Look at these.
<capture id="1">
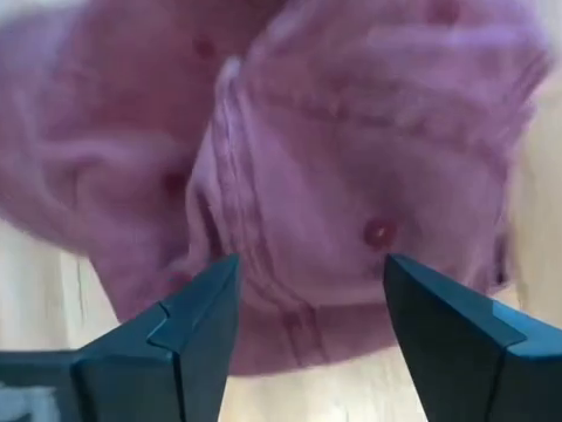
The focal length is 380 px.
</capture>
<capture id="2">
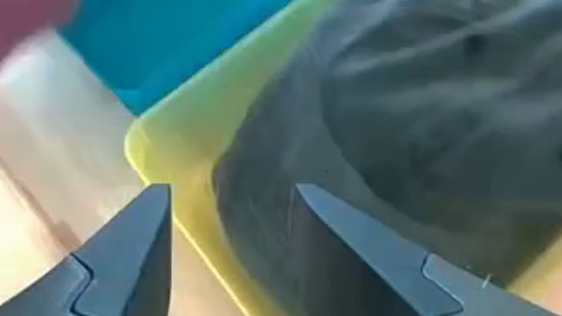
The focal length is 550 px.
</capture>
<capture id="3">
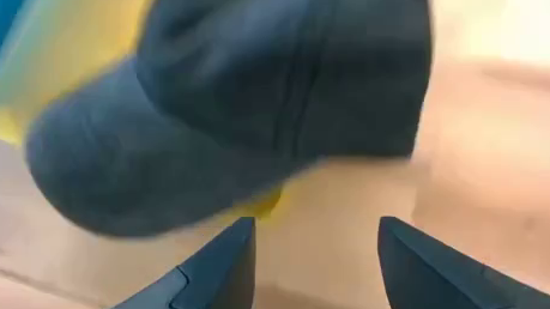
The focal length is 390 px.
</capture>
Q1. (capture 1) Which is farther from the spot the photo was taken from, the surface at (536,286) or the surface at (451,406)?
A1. That would be the surface at (536,286).

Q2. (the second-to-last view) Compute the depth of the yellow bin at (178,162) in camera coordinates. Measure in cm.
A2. I'd say 32.7 cm.

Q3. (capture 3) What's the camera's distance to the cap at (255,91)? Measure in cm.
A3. Its depth is about 11.7 cm.

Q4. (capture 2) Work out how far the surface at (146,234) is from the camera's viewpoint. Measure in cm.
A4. 8.0 cm from the camera.

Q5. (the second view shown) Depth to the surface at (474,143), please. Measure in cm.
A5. I'd estimate 22.5 cm.

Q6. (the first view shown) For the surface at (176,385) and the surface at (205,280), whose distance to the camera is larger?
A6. The surface at (205,280) is deeper.

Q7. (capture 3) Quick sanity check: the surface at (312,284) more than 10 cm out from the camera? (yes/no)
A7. Yes.

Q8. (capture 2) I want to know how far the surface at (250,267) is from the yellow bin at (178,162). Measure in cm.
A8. That's roughly 8.7 cm.

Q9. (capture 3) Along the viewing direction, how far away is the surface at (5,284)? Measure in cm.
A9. It's about 26.7 cm away.

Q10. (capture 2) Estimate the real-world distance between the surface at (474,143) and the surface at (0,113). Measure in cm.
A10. About 32.9 cm apart.

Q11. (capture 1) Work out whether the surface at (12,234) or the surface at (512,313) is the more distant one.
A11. The surface at (12,234) is the farther one.

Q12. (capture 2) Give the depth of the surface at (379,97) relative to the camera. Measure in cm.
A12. 25.0 cm or so.

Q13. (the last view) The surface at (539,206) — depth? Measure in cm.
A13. Somewhere near 22.9 cm.

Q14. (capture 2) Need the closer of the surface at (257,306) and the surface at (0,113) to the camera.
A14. The surface at (257,306) is closer to the camera.

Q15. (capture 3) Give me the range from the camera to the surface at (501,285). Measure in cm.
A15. Roughly 6.4 cm.

